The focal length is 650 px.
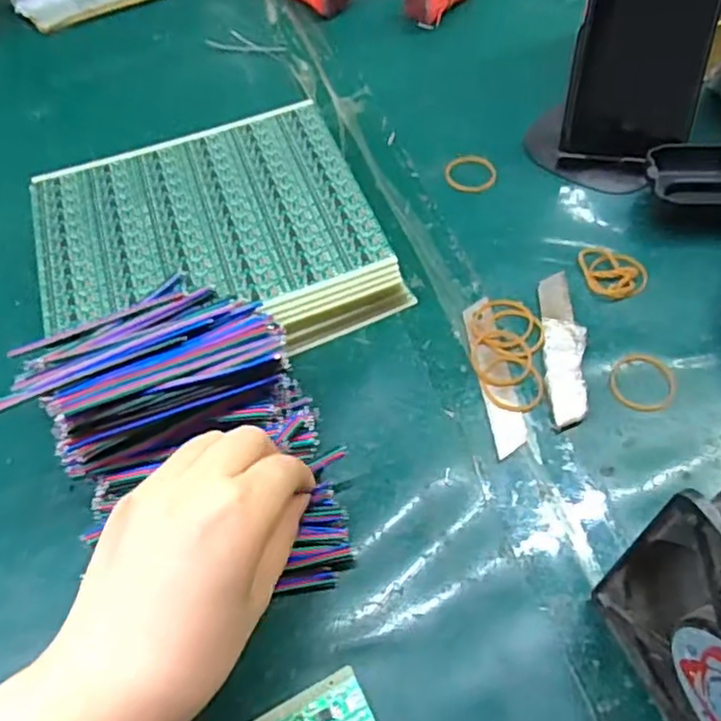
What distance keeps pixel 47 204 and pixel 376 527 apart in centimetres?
29.3

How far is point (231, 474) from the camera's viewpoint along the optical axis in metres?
0.241

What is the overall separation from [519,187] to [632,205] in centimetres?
7.1

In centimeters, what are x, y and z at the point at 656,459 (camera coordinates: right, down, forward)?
(14.5, 4.9, 31.6)

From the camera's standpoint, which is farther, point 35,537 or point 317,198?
point 317,198

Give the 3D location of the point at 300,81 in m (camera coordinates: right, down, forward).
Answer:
(-0.047, -0.220, 0.507)

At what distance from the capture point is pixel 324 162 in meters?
0.412

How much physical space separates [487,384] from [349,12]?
38.8cm

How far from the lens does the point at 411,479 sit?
320 millimetres

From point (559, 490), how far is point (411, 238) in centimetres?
18.1

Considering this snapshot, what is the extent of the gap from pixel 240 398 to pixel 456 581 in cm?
12.9

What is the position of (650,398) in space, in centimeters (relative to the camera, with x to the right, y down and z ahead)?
(15.1, 2.0, 33.5)

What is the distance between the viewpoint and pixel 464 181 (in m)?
0.433

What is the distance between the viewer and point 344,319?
0.366 metres

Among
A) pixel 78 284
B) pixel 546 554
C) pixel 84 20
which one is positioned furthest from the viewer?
pixel 84 20

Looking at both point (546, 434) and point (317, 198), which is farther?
point (317, 198)

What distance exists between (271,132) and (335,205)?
8.8 cm

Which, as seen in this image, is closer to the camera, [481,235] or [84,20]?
[481,235]

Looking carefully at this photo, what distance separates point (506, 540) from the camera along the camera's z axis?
0.301 m

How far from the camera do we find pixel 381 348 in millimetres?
366

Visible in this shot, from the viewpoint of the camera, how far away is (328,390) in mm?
354

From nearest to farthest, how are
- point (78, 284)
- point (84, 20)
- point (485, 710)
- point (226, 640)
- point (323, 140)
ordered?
point (226, 640) → point (485, 710) → point (78, 284) → point (323, 140) → point (84, 20)

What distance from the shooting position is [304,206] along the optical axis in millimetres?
392
